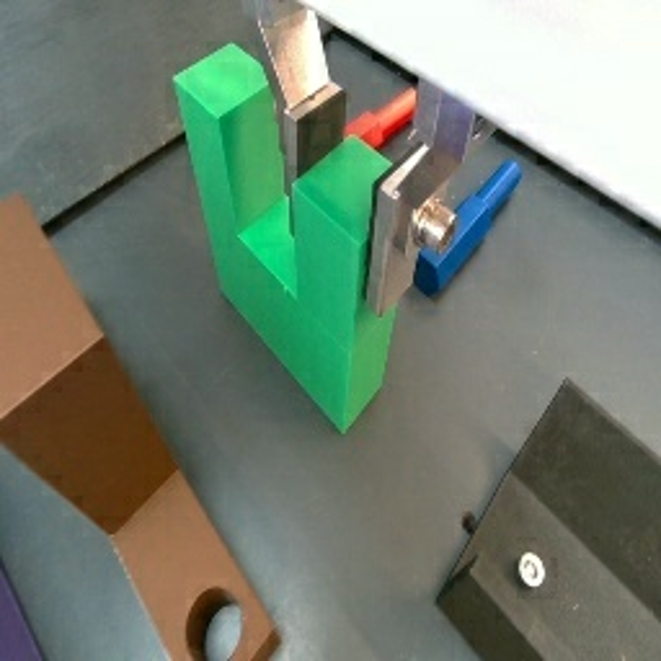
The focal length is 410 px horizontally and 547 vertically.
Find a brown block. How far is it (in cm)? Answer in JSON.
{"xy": [78, 416], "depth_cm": 11.1}
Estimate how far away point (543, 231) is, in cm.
26.4
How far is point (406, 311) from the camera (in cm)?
23.5
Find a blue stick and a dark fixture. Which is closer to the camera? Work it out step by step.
Blue stick: pixel (466, 220), depth ~ 23.9 cm
Dark fixture: pixel (553, 530), depth ~ 17.6 cm
Depths: 17.6 < 23.9
Closer to the camera: dark fixture
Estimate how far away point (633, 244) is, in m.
0.26
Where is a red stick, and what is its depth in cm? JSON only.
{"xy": [383, 122], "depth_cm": 28.9}
